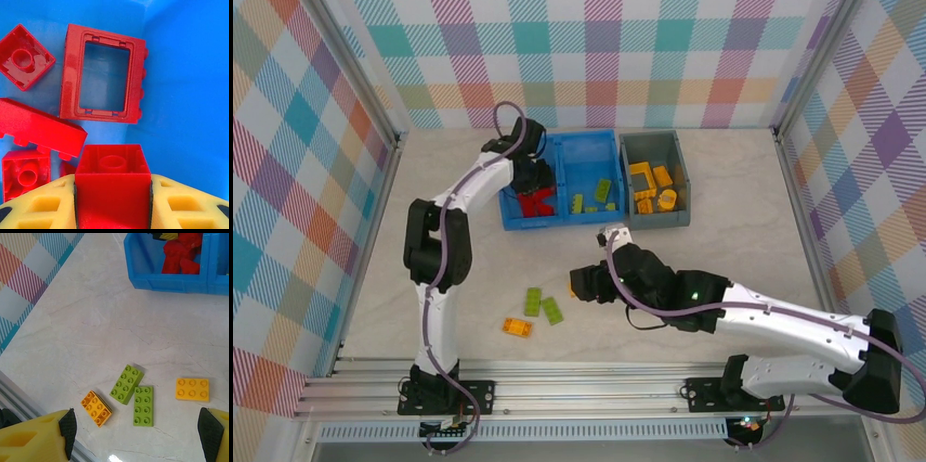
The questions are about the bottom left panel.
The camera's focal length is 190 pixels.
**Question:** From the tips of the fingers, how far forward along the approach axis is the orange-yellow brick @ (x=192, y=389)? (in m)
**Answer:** 0.155 metres

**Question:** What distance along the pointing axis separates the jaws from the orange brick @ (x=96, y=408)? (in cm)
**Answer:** 17.6 centimetres

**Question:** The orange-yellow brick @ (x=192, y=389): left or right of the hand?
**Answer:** Right

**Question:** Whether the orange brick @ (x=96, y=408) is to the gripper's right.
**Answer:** No

